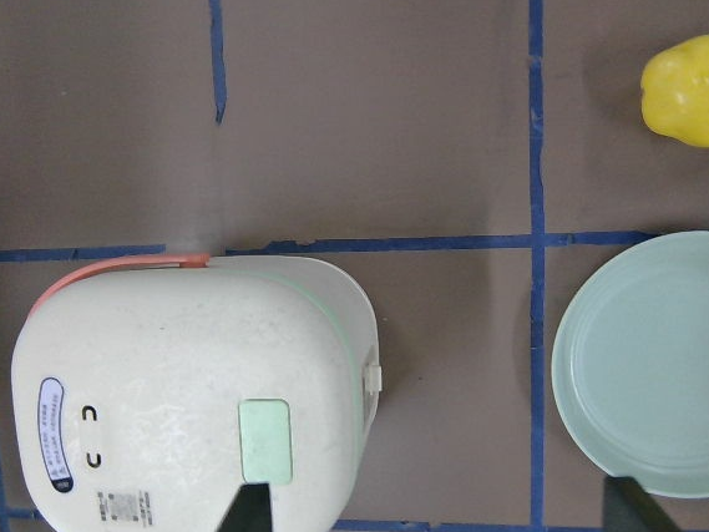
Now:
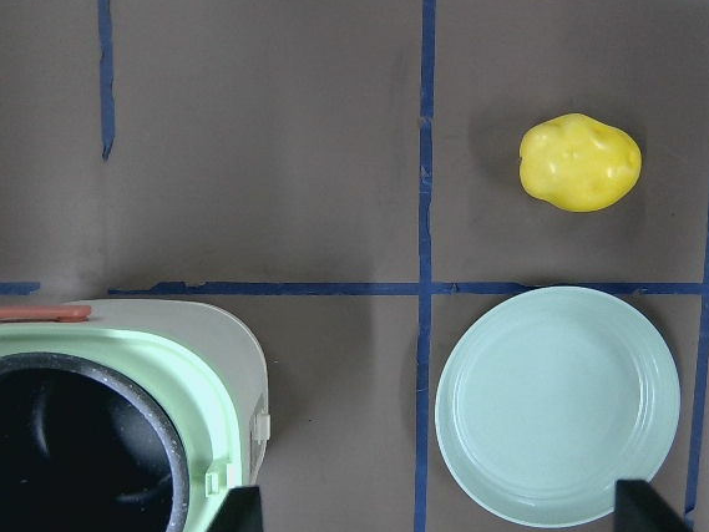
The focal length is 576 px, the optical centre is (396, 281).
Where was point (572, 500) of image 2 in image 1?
[707, 468]
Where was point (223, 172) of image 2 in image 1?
[329, 129]
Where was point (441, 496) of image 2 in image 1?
[560, 460]
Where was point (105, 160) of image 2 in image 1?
[218, 123]
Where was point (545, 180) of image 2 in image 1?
[671, 112]
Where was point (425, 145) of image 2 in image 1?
[535, 86]
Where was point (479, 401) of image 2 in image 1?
[599, 360]
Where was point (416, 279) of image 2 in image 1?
[528, 231]
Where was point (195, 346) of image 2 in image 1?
[306, 290]
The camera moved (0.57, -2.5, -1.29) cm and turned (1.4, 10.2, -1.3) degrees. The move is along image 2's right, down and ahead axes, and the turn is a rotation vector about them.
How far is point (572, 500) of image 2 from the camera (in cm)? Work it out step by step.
In image 1: (707, 468)
Lens distortion: small
Without the rotation = (707, 468) rotated by (-1.4, -10.2, 1.3) degrees = (583, 475)
Disparity in y = 475 - 500 = -25 px
Pixels from centre = 475 - 281 = 194 px
Depth = (focal length * move down - pixels from centre * move ahead) / disparity = (576 * (-2.5) - 194 * (-1.29)) / (-25) = (-1440 - (-250.26)) / (-25) = -1189.74 / (-25) = 47.6 cm
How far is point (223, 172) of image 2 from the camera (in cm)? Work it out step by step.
In image 1: (329, 129)
Lens distortion: small
Without the rotation = (329, 129) rotated by (-1.4, -10.2, 1.3) degrees = (226, 136)
Disparity in y = 136 - 172 = -36 px
Pixels from centre = 136 - 281 = -145 px
Depth = (focal length * move down - pixels from centre * move ahead) / disparity = (576 * (-2.5) - (-145) * (-1.29)) / (-36) = (-1440 - 187.05) / (-36) = -1627.05 / (-36) = 45.2 cm
